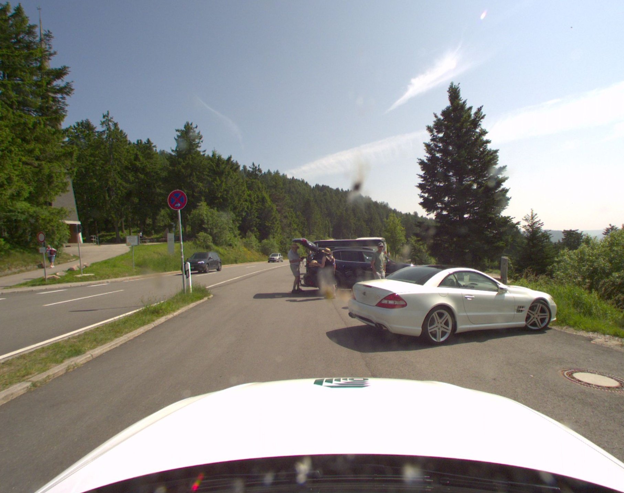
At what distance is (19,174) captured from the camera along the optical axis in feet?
79.4

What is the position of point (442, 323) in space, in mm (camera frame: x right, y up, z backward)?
(2229, -1285, -5460)

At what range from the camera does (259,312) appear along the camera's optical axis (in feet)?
27.3

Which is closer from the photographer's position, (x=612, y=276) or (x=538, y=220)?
(x=612, y=276)

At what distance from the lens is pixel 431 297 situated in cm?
547

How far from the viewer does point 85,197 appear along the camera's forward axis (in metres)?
60.2

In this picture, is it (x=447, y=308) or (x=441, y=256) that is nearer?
(x=447, y=308)

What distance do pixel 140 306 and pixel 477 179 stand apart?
17.6 meters

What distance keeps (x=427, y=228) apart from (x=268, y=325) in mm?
15559

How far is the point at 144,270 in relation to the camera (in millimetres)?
28660

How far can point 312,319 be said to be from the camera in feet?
24.3

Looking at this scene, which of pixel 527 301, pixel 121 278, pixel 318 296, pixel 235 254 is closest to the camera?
pixel 527 301

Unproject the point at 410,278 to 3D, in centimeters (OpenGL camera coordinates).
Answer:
(166, -53, -544)

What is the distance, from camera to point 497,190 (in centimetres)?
1788

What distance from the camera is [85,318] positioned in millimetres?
8222

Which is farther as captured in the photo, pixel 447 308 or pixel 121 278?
pixel 121 278

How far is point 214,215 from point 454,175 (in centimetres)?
4046

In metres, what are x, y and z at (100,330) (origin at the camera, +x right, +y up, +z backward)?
(-3.86, -1.54, -6.46)

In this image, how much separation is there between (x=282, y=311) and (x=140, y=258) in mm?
29332

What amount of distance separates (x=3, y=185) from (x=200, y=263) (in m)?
11.3

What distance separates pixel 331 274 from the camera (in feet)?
34.9

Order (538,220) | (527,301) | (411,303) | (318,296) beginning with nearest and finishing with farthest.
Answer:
(411,303) → (527,301) → (318,296) → (538,220)

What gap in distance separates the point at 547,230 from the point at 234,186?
162 feet
